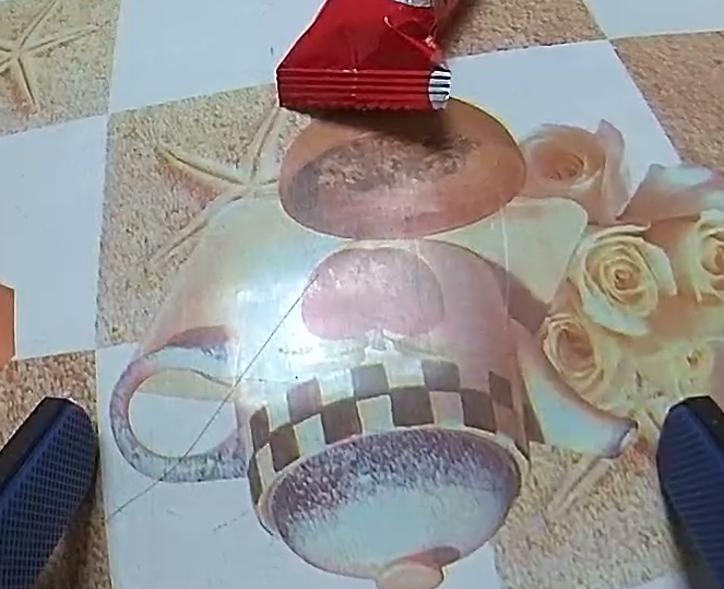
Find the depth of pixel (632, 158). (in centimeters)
14.0 cm.

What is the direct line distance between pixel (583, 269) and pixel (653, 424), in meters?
0.034 m.

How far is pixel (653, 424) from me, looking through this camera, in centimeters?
11.4 cm.

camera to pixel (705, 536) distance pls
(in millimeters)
90 mm.

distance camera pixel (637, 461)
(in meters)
0.111 m.

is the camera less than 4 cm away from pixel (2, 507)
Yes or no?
No.

